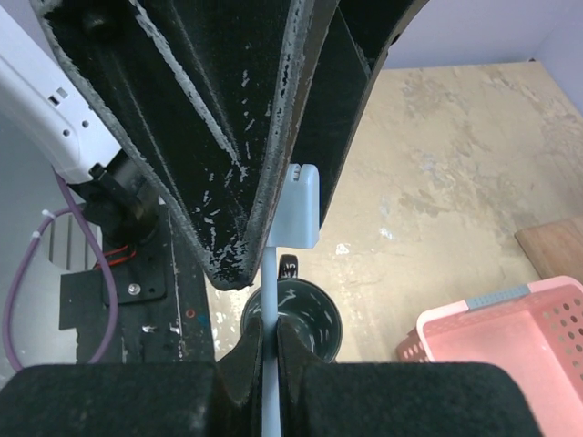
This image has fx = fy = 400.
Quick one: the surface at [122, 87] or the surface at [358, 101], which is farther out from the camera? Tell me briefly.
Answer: It's the surface at [358, 101].
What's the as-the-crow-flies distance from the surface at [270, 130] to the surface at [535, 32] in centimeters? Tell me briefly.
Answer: About 89.4 centimeters.
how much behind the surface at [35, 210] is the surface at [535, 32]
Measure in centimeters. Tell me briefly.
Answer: My estimate is 28.4 centimeters.
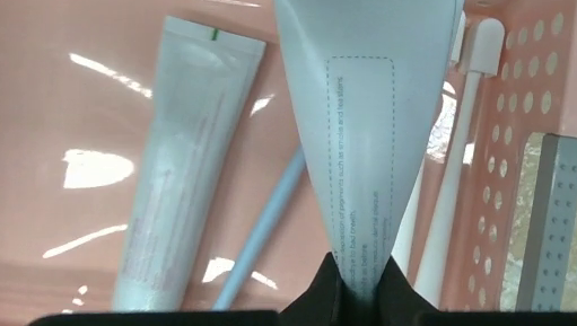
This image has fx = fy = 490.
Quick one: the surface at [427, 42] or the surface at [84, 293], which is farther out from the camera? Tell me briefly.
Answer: It's the surface at [84, 293].
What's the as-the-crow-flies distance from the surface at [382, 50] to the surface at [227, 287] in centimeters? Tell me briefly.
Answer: About 17.7 centimeters.
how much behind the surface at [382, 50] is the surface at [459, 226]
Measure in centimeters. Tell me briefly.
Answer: My estimate is 14.1 centimeters.
